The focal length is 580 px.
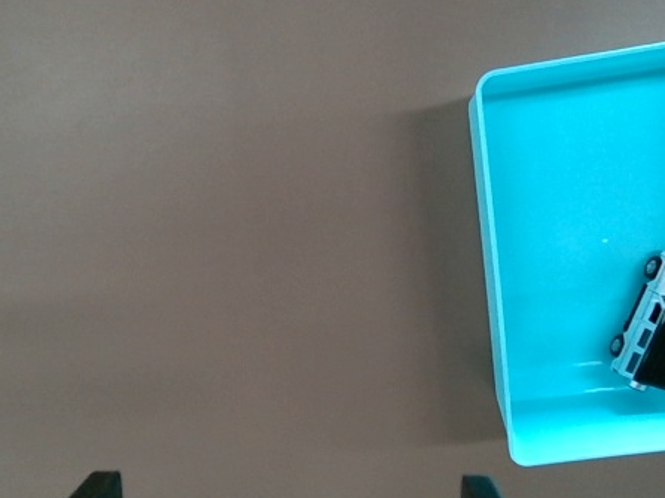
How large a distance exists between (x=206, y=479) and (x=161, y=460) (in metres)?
0.053

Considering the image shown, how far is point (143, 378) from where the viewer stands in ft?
1.949

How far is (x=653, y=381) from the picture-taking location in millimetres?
507

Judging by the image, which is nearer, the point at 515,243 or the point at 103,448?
the point at 515,243

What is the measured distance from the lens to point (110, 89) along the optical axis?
1.784 ft

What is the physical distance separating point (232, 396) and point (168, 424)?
79mm

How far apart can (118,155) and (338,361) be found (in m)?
0.294

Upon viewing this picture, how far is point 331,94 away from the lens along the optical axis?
532 mm

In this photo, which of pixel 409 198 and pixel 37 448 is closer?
pixel 409 198

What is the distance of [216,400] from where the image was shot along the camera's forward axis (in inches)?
23.35

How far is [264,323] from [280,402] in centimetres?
8.6

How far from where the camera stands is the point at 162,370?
0.591 metres

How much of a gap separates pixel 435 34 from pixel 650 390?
1.334 ft

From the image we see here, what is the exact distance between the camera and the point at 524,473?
587mm

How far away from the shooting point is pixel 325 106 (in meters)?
0.534

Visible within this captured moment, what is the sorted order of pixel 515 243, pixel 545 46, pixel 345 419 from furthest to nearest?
pixel 345 419
pixel 515 243
pixel 545 46

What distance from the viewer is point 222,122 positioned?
21.36 inches

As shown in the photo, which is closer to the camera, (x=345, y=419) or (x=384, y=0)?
(x=384, y=0)

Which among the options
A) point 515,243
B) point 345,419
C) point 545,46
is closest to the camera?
point 545,46

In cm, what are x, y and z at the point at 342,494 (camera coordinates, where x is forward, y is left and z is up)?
(60.4, -1.1, -26.4)

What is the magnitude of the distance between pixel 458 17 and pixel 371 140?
0.130 metres

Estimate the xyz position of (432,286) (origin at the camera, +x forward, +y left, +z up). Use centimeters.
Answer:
(55.7, -9.7, -3.6)

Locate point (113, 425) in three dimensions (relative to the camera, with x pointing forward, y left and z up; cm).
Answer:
(60.7, 23.4, -19.0)
